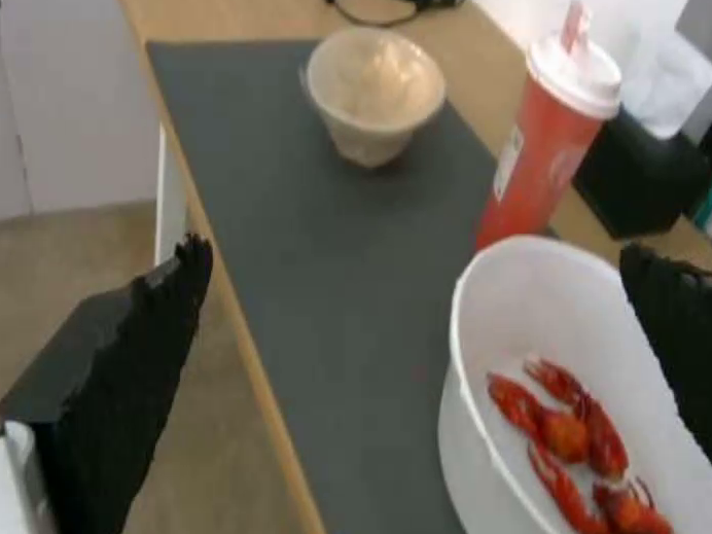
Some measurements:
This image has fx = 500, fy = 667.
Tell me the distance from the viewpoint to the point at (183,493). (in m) Close to 1.06m.
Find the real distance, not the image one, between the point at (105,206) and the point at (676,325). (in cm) I get 154cm.
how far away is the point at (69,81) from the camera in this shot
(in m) It's about 1.27m away.
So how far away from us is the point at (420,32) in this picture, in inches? 34in, roughly.
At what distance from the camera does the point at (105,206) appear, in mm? 1428mm, roughly.
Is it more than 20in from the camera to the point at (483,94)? Yes
